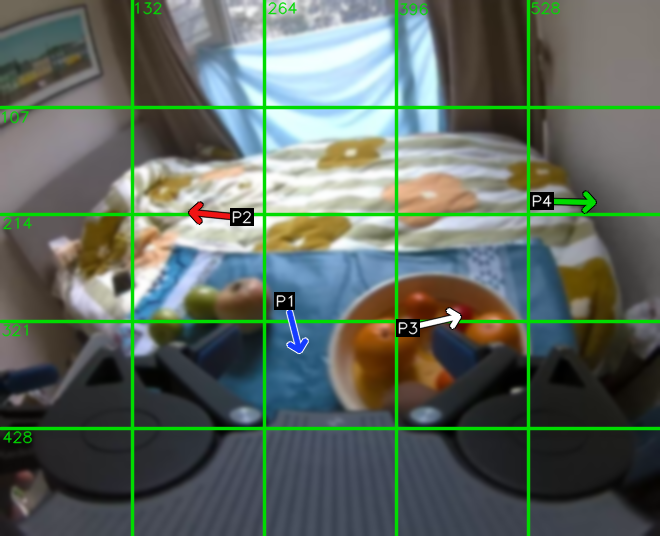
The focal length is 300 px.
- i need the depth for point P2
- roughly 46.4 in
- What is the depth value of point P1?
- roughly 13.8 in
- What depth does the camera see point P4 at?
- roughly 31.7 in
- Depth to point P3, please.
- roughly 12.0 in
